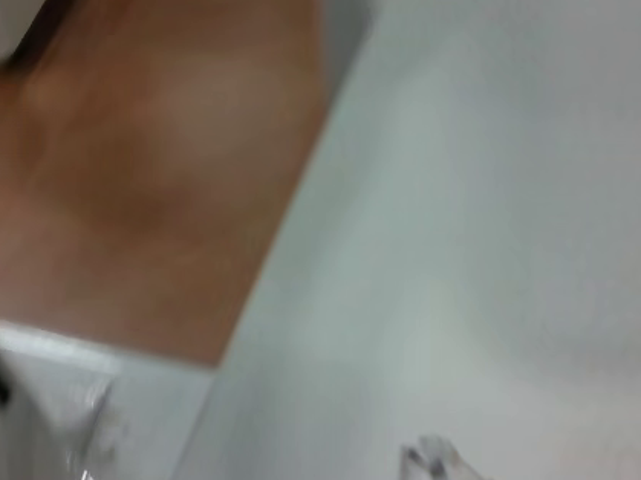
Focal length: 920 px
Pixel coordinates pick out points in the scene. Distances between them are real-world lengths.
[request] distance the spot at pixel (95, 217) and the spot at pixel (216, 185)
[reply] 15.2 cm
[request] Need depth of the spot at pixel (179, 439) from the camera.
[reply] 75.8 cm
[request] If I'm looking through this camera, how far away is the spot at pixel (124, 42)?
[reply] 126.2 cm
